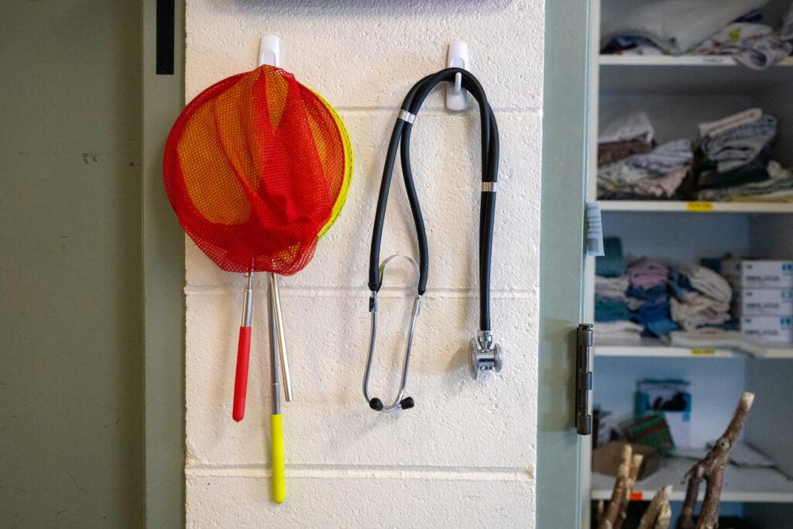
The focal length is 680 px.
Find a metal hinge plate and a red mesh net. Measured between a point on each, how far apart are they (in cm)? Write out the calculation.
Metal hinge plate: at (583, 379), depth ≈ 78.7 cm
Red mesh net: at (255, 171), depth ≈ 71.8 cm
Difference across the image ≈ 43.1 cm
Depth difference = 78.7 - 71.8 = 6.9 cm
Straight-line distance = sqrt(difference across the image^2 + depth difference^2) = sqrt(43.1^2 + 6.9^2) = 43.6 cm
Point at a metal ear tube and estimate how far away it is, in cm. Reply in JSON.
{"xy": [372, 341], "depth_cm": 74.9}
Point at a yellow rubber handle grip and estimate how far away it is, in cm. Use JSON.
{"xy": [277, 458], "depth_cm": 77.4}
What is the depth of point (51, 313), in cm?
82.8
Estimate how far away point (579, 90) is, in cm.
80.0
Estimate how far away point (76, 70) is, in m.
0.828
